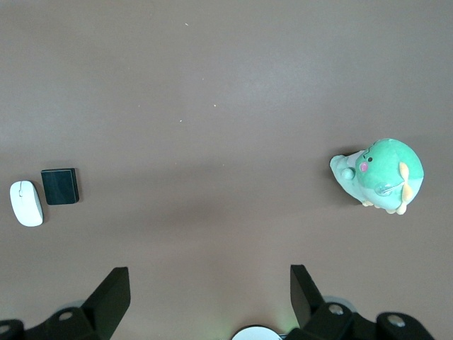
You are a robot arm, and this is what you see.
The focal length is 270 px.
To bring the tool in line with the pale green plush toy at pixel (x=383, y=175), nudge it right.
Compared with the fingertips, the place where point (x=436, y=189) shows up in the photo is higher.
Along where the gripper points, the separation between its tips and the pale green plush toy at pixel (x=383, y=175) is 0.290 m.
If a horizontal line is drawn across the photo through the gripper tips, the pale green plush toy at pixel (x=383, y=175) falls above it.
